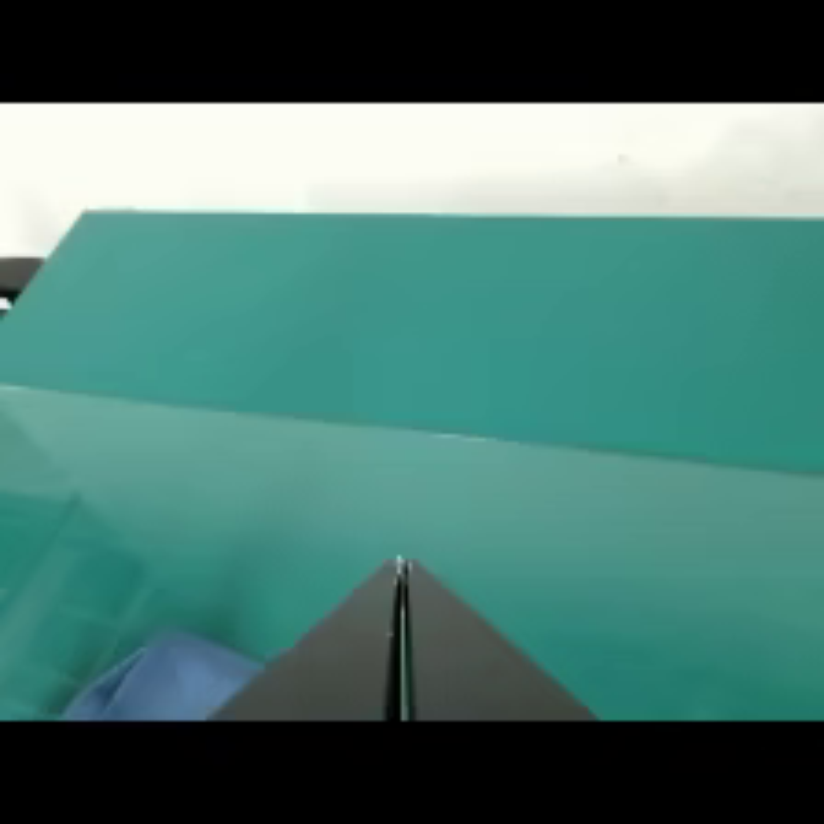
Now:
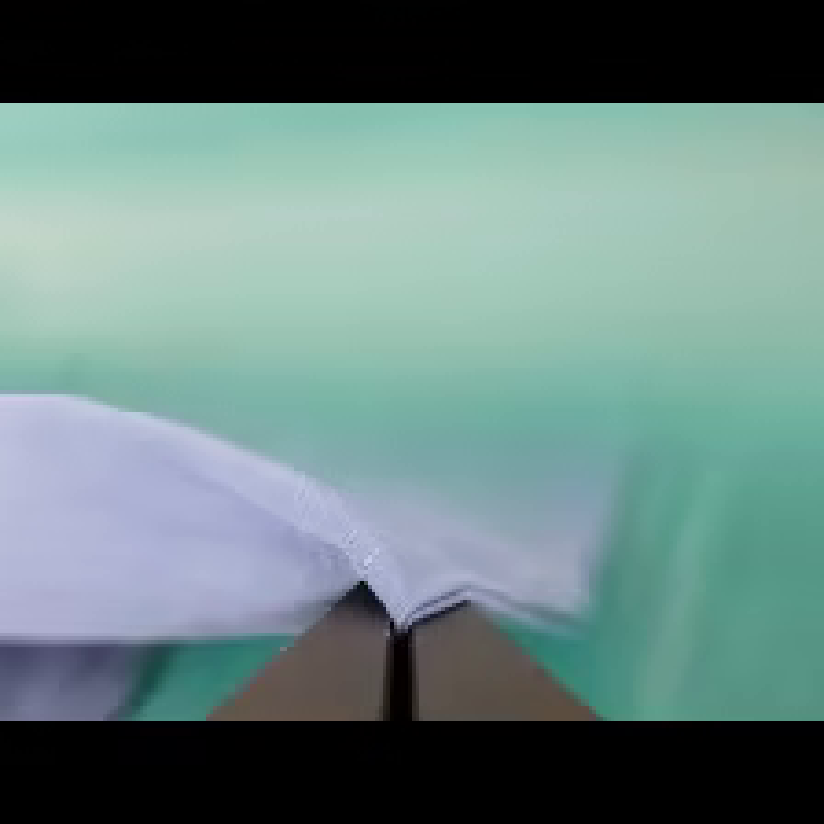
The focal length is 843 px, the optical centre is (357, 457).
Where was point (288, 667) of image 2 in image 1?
on the gripper
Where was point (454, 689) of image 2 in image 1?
on the gripper
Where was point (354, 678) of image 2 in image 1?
on the gripper
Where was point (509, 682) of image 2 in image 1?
on the gripper
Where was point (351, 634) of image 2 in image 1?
on the gripper
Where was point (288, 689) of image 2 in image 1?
on the gripper
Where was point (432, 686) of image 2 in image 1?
on the gripper
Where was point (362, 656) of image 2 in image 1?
on the gripper
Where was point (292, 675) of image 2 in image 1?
on the gripper
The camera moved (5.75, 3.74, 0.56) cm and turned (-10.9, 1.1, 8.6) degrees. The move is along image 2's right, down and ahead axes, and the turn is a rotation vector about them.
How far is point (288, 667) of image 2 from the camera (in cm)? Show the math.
Match in image 1: it moves with the camera, so can't triangulate
Depth by eye ~ 11.7 cm
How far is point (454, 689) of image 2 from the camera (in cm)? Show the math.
Match in image 1: it moves with the camera, so can't triangulate
Depth by eye ~ 11.2 cm
